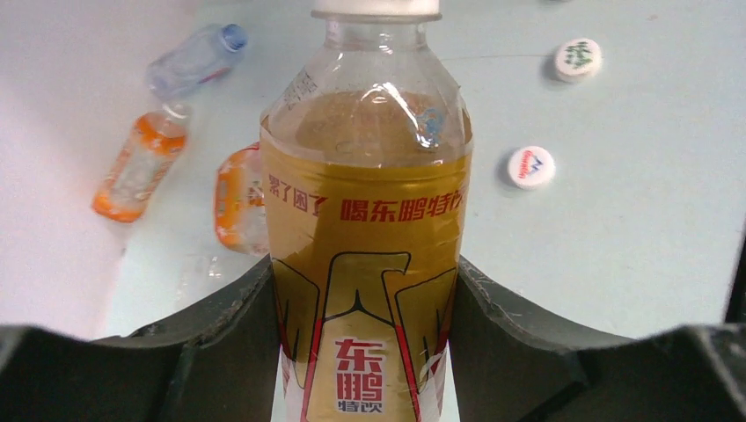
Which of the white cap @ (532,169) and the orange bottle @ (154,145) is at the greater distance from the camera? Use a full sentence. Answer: Measured from the camera, the farther of the white cap @ (532,169) and the orange bottle @ (154,145) is the orange bottle.
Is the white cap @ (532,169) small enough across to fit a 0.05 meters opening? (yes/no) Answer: yes
